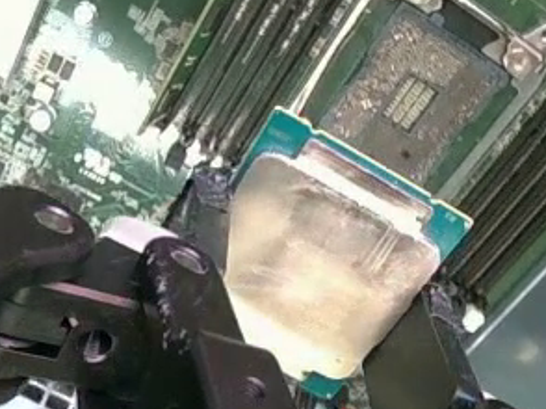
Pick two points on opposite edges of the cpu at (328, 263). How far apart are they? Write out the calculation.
True span ≈ 4.1 cm
Opposite edges: (231, 203), (403, 311)
Span in the image = sqrt((403 - 231)^2 + (311 - 203)^2) = 203 px
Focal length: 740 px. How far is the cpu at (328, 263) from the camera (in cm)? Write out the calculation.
Distance = focal length * true span / span in the image = 740 * 4.1 / 203 = 14.9 cm
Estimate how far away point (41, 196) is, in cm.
10.7
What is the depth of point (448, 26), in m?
0.266
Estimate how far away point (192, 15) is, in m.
0.269
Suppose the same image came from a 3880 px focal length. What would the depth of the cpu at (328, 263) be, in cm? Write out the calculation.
Distance = focal length * true span / span in the image = 3880 * 4.1 / 203 = 78.4 cm
